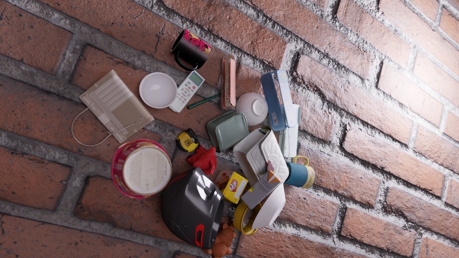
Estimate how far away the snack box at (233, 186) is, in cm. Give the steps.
Edge pixels: (215, 178), (243, 191)
Real size: about 9.8 cm
Size in the image = sqrt((243 - 215)^2 + (191 - 178)^2) = 31 px
Focal length: about 330 px
Depth = focal length * real size / size in the image = 330 * 9.8 / 31 = 104.3 cm
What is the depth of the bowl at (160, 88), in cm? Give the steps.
Edge pixels: (139, 90), (177, 90)
Real size: about 11.4 cm
Size in the image = 177 - 139 = 38 px
Depth = focal length * real size / size in the image = 330 * 11.4 / 38 = 99.0 cm
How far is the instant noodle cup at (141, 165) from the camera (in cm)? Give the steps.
Edge pixels: (110, 168), (172, 168)
Real size: about 17.6 cm
Size in the image = 172 - 110 = 62 px
Depth = focal length * real size / size in the image = 330 * 17.6 / 62 = 93.7 cm
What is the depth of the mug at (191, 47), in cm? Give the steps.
Edge pixels: (175, 41), (205, 62)
Real size: about 11.2 cm
Size in the image = sqrt((205 - 175)^2 + (62 - 41)^2) = 37 px
Depth = focal length * real size / size in the image = 330 * 11.2 / 37 = 99.9 cm
